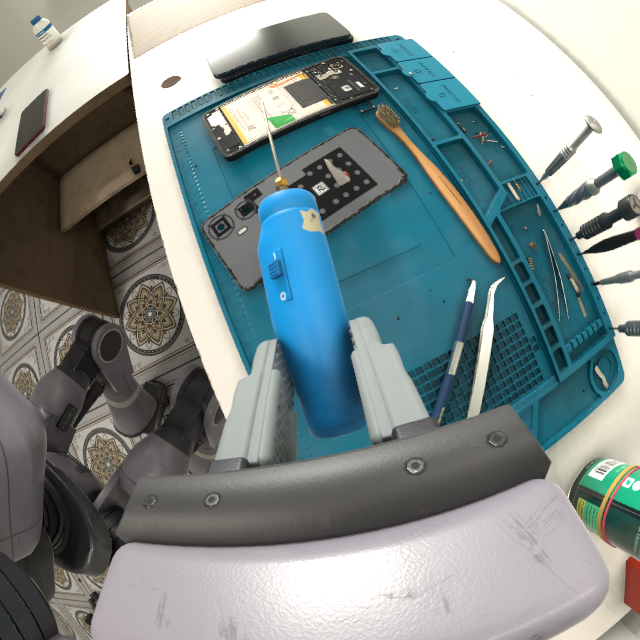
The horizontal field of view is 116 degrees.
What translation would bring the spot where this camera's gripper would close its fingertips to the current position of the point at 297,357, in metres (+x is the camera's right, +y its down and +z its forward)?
(-0.010, 0.000, -0.012)

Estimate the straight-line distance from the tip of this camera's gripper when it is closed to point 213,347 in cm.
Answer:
10.9

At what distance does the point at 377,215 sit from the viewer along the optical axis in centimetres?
23.1

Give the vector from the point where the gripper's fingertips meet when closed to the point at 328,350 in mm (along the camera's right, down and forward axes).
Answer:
(4, -3, -16)

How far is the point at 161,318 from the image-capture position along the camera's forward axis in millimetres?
1021

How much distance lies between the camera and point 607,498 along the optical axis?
14.0cm

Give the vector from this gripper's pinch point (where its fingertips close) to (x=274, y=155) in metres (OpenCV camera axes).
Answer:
(-0.027, -0.114, 0.017)

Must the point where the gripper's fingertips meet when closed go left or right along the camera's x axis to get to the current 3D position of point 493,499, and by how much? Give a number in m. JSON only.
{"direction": "right", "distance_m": 0.030}

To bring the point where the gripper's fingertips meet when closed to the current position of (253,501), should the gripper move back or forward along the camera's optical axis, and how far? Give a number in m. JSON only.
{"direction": "back", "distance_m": 0.096}

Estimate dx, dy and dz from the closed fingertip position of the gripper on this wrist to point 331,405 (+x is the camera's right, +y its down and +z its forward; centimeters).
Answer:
(0.5, 2.0, -1.9)

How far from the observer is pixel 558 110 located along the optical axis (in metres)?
0.243

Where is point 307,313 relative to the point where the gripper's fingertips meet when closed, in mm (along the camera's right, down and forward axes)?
(-6, -19, -13)

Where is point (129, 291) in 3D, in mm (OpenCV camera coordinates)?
(-721, -108, 1047)

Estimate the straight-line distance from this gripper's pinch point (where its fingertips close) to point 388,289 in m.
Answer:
0.094

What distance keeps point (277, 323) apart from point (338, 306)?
0.029m

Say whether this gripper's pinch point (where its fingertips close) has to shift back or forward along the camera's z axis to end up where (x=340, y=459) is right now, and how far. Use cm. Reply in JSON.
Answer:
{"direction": "back", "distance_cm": 9.1}

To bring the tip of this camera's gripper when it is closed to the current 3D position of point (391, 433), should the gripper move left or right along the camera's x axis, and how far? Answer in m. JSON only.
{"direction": "right", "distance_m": 0.019}

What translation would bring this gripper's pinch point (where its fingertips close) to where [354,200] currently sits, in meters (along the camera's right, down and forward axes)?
(0.027, -0.109, 0.080)

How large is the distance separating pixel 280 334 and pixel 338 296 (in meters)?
0.032

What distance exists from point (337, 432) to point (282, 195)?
11.6cm
